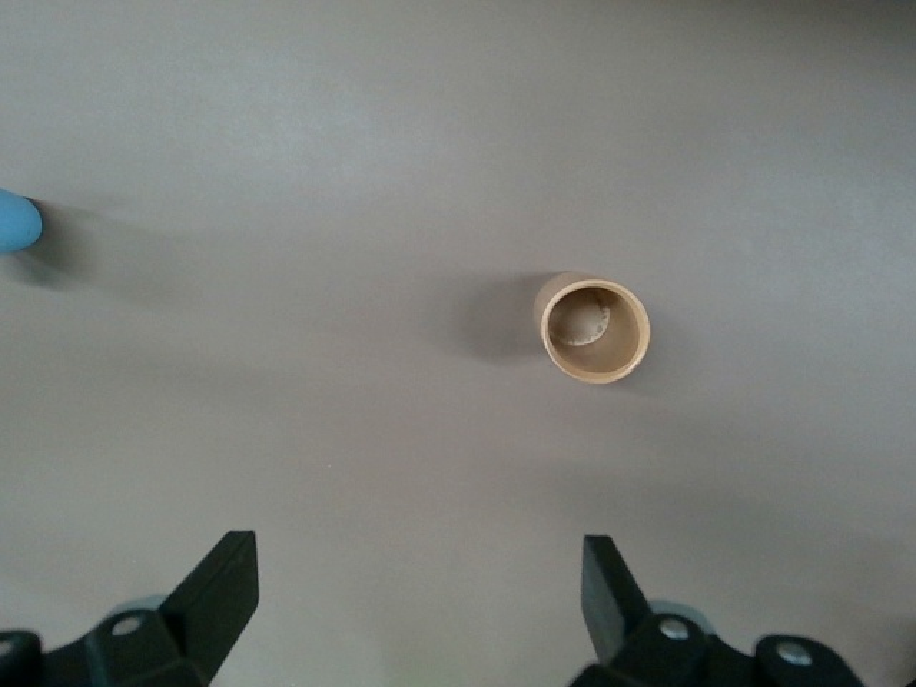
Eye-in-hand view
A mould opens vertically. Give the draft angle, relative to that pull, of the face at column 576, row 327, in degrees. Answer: About 87 degrees.
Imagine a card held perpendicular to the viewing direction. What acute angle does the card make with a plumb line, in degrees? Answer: About 78 degrees.
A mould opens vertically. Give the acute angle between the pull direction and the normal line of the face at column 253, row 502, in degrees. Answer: About 0 degrees.
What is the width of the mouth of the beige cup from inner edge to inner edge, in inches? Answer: About 3.0 inches.
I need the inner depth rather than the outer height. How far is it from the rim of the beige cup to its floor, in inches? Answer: About 4.6 inches.
